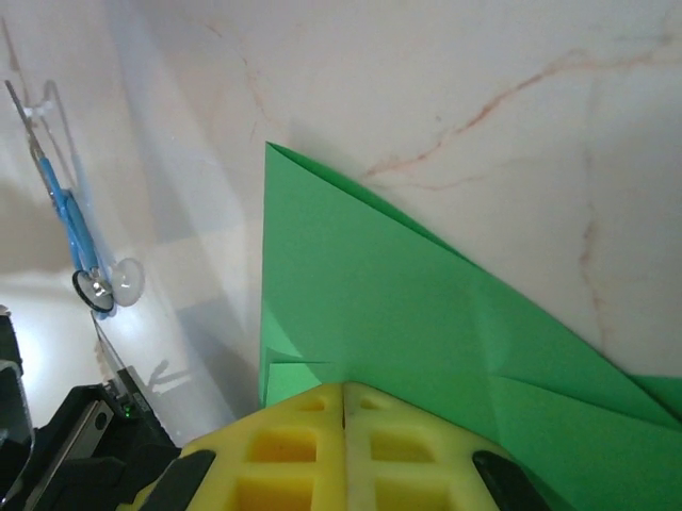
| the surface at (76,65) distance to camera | 24.7 cm |
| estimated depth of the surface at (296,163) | 8.4 cm |
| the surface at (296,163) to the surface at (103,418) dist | 13.3 cm |
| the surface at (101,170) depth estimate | 27.3 cm |
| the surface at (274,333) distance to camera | 10.9 cm |
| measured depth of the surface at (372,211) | 7.1 cm |
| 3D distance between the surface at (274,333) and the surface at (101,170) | 22.8 cm |
